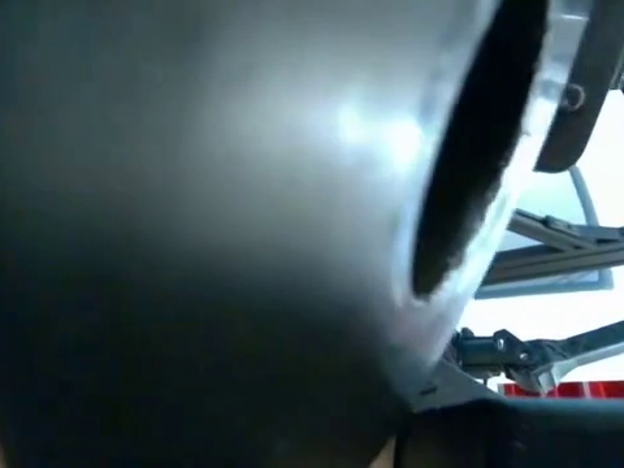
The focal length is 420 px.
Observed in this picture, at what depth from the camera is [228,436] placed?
35mm

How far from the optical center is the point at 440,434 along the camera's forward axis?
0.05m

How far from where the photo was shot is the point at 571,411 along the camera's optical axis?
0.114ft

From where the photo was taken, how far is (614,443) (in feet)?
0.12

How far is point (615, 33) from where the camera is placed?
0.08 m

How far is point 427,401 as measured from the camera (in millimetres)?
57

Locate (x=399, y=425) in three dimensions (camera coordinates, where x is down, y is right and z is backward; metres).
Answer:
(0.026, 0.012, -0.057)

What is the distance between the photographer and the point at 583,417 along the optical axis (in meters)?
0.04

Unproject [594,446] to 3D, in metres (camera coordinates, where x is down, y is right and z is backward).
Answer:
(0.018, 0.023, -0.036)

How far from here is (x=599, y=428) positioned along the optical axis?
1.38 inches

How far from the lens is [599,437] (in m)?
0.04
